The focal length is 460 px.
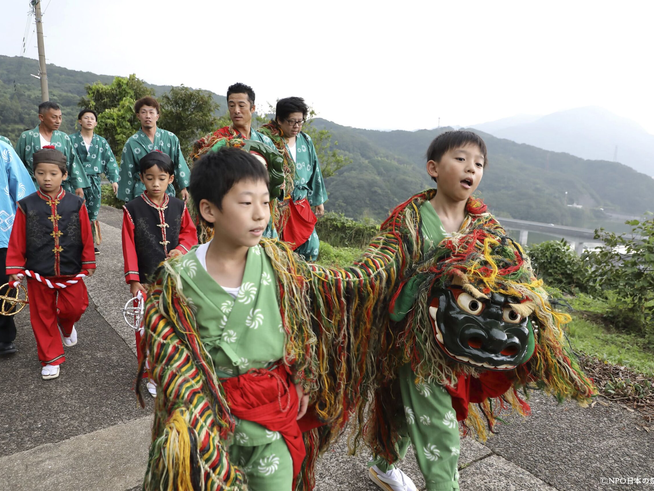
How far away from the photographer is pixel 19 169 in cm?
389

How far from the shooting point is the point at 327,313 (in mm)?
1809

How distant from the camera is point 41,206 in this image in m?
3.39

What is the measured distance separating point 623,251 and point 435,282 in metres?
4.54

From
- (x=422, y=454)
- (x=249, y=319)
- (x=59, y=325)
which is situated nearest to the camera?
(x=249, y=319)

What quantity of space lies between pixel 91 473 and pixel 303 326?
1.58 m

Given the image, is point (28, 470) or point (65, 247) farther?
point (65, 247)

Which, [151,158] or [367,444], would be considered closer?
[367,444]

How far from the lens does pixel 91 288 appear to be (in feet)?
17.7

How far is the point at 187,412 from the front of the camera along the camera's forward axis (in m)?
1.29

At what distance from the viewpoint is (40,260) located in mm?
3362

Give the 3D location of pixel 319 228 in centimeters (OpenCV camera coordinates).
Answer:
(-18, -42, 1130)

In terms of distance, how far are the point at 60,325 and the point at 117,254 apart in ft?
10.5

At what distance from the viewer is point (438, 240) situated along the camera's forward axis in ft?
6.69

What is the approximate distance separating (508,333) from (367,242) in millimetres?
8617

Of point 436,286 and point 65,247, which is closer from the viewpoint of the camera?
point 436,286

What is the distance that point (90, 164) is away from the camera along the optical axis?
661 centimetres

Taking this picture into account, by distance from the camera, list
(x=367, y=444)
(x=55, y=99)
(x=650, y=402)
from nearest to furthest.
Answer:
(x=367, y=444), (x=650, y=402), (x=55, y=99)

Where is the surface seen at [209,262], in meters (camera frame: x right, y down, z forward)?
(-0.41, 0.06, 1.61)

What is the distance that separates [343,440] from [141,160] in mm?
2342

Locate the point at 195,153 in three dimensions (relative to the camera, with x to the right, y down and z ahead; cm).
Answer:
(-116, -82, 409)

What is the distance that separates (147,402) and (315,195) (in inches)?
102

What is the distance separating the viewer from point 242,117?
13.3 ft
